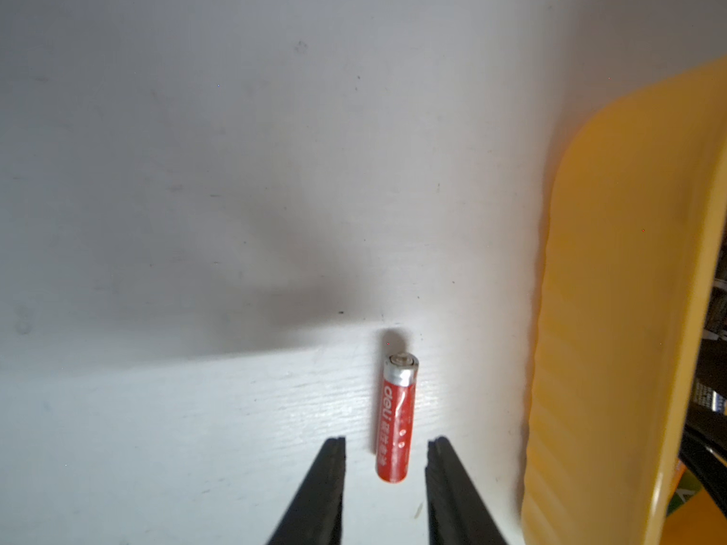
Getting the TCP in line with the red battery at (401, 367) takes 4 mm right and 4 mm up.
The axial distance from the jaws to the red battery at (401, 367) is 29 mm.
